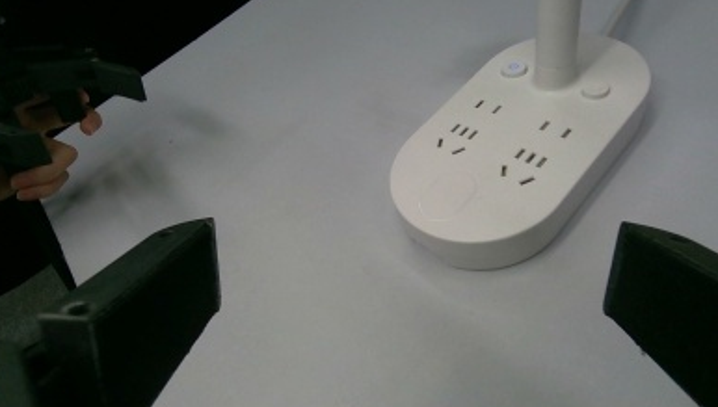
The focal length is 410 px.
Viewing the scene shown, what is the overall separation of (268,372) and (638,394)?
0.578 feet

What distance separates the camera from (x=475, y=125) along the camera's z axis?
0.24 metres

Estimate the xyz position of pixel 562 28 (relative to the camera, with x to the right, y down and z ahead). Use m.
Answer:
(0.106, -0.091, 0.205)

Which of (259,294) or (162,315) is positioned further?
(259,294)

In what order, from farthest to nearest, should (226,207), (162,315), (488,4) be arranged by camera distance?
(488,4), (226,207), (162,315)

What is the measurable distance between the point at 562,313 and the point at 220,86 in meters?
0.40

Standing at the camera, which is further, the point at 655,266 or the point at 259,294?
the point at 259,294

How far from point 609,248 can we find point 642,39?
17.4 centimetres

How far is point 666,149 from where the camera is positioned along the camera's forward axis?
8.70 inches

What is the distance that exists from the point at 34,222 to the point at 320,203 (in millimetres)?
306

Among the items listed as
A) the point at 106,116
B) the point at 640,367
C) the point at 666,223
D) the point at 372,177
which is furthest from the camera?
the point at 106,116

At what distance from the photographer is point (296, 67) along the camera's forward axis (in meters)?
0.41

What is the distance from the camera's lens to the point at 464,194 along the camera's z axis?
21.3cm

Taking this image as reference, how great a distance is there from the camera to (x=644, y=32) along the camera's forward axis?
11.00 inches

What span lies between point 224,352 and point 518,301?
0.17 meters

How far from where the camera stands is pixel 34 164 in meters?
0.26

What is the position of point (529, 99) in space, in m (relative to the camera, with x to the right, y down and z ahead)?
(0.101, -0.062, 0.237)

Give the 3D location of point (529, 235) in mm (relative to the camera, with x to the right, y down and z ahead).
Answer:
(82, 15, 192)

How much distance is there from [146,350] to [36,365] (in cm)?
1.4

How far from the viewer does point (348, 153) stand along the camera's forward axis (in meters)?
0.31

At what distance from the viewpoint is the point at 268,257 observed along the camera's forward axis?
27.4cm

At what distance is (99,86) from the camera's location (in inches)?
13.09

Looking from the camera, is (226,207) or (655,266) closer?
(655,266)
